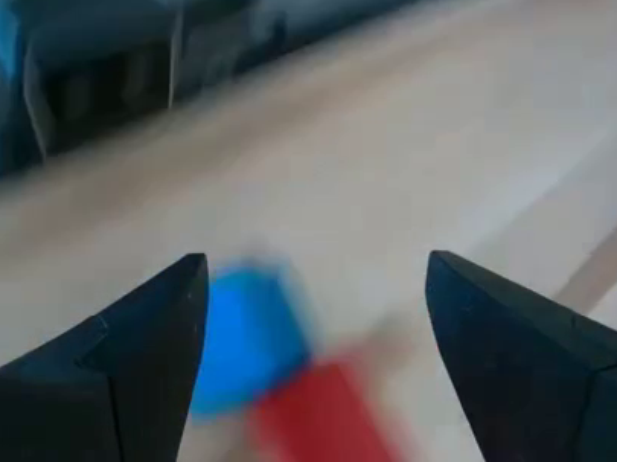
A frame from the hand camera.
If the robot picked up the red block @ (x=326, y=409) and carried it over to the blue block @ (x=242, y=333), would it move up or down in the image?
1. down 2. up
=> 2. up
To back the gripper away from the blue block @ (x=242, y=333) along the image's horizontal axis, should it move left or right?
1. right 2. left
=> 1. right
